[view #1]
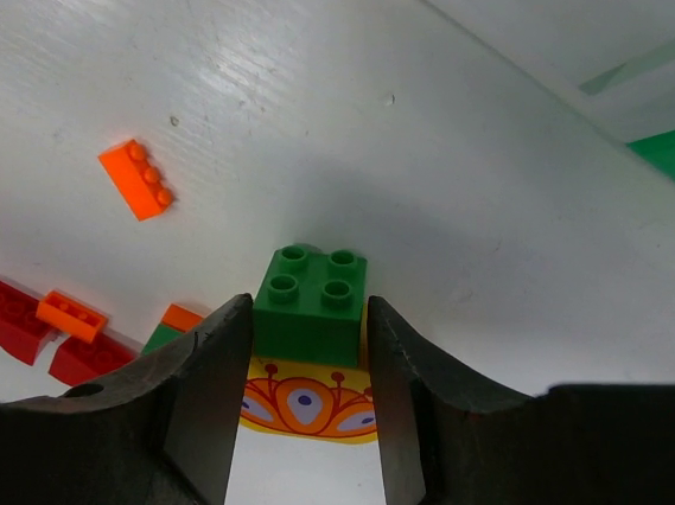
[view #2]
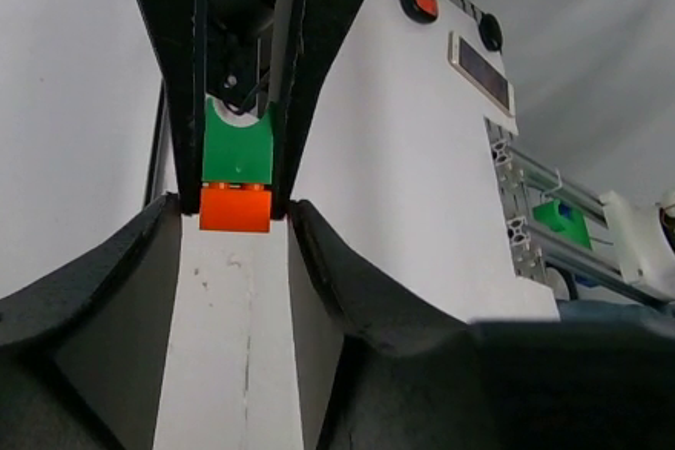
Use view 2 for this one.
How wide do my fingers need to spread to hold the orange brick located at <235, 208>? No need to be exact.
approximately 1 centimeter
